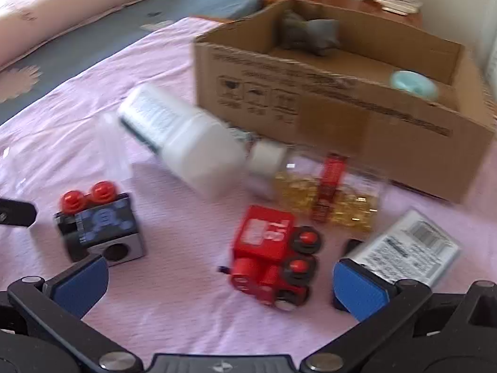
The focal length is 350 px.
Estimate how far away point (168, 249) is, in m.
0.220
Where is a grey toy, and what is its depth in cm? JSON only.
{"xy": [316, 36], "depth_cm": 39.6}
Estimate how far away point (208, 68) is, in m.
0.282
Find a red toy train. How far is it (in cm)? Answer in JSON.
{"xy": [274, 266], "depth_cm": 18.3}
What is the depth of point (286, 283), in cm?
17.6
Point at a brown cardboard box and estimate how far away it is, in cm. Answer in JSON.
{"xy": [337, 102], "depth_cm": 24.5}
